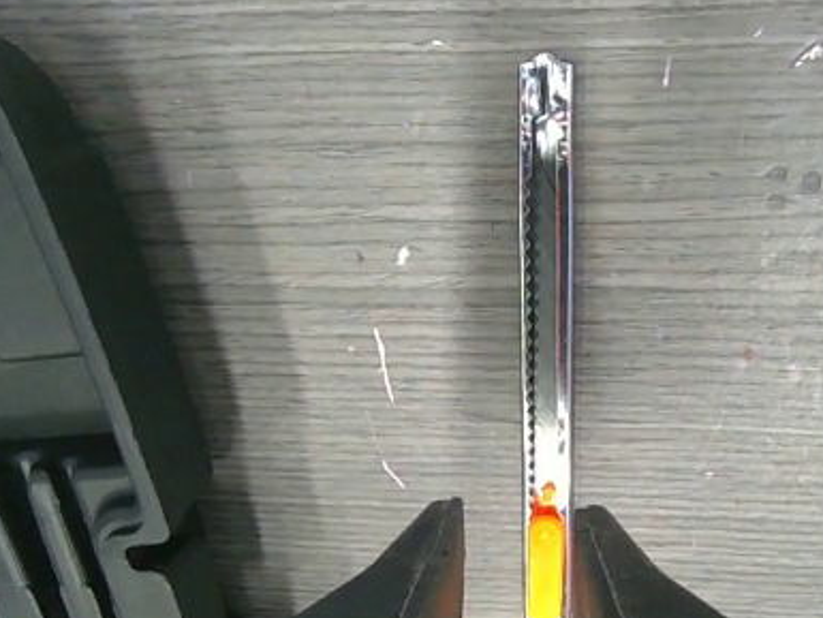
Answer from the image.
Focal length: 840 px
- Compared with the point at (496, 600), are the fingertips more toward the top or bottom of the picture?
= top
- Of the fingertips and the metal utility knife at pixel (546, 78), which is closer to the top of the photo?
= the metal utility knife at pixel (546, 78)
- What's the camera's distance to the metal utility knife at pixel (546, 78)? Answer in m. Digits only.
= 0.155
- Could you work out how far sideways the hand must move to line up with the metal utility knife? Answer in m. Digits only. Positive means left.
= -0.006
